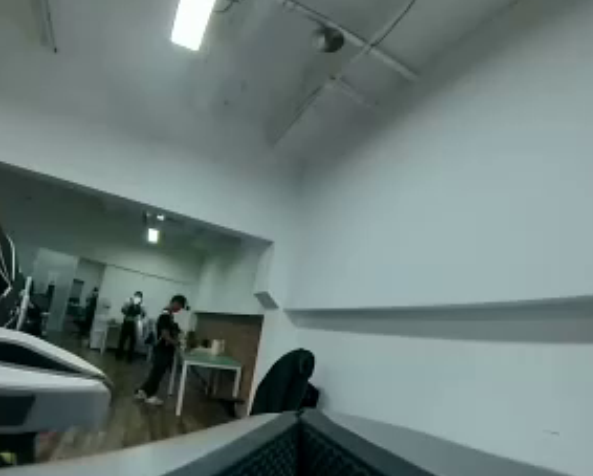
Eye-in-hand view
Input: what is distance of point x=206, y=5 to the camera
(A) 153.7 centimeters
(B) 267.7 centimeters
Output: A
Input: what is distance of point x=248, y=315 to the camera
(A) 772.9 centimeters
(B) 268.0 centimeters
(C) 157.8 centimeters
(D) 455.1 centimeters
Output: D
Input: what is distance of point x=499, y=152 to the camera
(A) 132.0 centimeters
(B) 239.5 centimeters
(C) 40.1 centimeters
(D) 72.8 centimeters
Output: A
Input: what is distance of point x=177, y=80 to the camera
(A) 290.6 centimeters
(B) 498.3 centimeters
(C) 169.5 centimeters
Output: A
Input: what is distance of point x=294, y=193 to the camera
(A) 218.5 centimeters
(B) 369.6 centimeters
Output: B
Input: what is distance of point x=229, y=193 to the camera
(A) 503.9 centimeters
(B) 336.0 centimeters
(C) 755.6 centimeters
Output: B
